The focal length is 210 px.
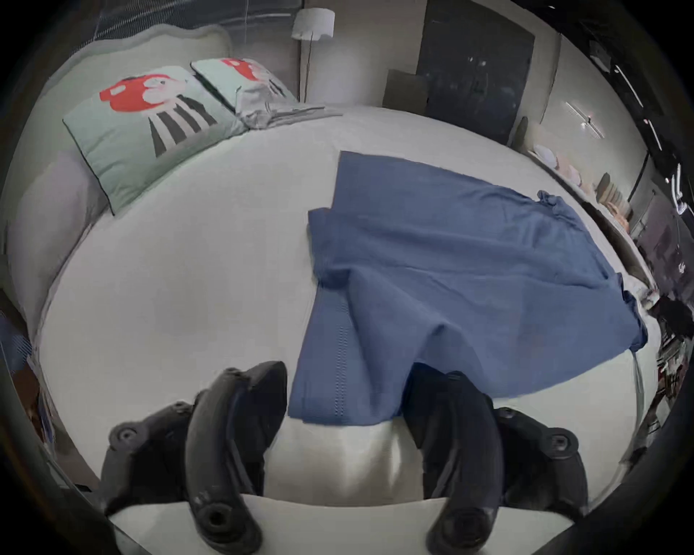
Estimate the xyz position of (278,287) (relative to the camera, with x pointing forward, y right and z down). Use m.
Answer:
(0.145, -0.051, 0.007)

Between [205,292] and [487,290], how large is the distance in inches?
9.83

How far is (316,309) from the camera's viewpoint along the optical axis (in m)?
0.137

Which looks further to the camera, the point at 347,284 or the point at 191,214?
the point at 191,214

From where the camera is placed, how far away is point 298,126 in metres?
0.438

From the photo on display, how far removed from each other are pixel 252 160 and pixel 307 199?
175 millimetres

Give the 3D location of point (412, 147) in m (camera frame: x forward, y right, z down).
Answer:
(0.370, 0.138, -0.277)

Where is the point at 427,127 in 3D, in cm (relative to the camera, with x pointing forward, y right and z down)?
(61.4, 30.6, -57.5)

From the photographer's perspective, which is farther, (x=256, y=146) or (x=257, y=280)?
(x=256, y=146)

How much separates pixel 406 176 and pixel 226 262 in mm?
246

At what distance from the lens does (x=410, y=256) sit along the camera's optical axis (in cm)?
18.3

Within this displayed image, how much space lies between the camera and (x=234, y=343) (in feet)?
0.389

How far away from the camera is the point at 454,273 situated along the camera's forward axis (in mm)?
180

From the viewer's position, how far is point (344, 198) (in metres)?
0.215

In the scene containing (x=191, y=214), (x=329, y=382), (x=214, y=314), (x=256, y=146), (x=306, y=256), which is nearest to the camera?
(x=329, y=382)

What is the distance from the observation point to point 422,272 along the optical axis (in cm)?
17.7

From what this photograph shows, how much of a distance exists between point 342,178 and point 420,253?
14.0 centimetres

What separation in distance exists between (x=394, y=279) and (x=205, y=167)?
370mm

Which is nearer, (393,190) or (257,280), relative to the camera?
(257,280)

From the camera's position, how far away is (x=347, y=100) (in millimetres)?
1852

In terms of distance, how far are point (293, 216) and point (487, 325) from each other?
204mm

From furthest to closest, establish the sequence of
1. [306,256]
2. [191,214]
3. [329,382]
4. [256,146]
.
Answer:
[256,146]
[191,214]
[306,256]
[329,382]

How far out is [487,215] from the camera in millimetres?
222
